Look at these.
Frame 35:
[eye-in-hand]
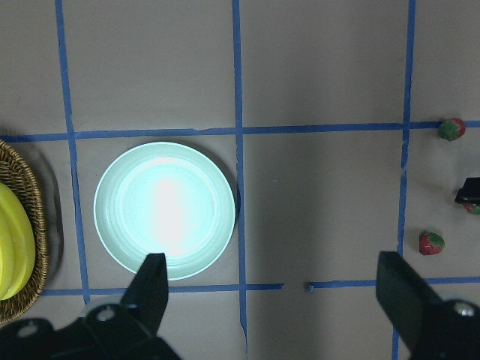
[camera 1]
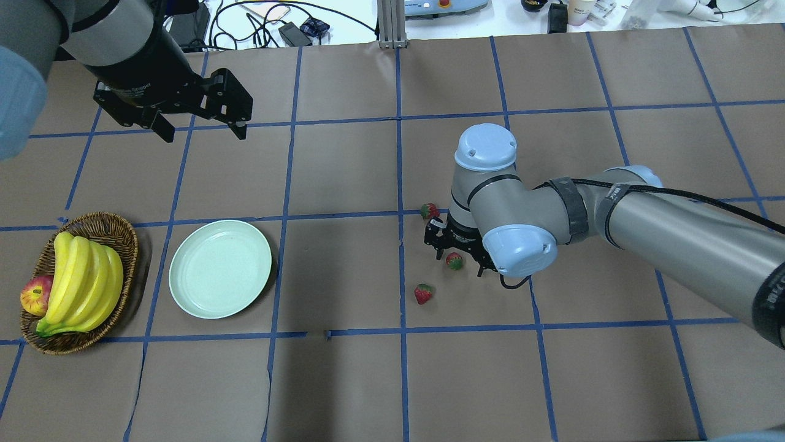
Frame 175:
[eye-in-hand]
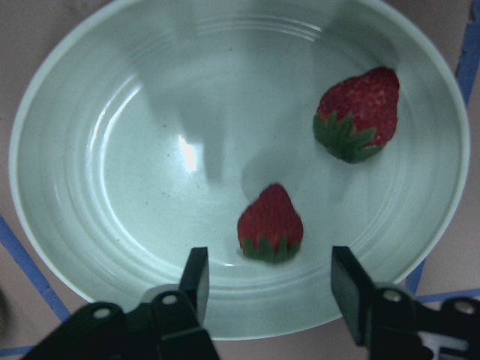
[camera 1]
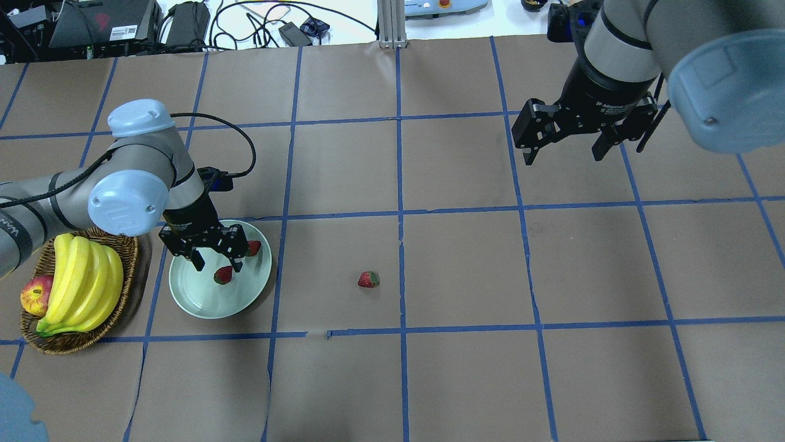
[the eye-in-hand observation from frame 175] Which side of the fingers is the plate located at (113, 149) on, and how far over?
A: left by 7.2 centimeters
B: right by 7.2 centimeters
A
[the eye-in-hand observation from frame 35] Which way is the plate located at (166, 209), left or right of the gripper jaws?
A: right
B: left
B
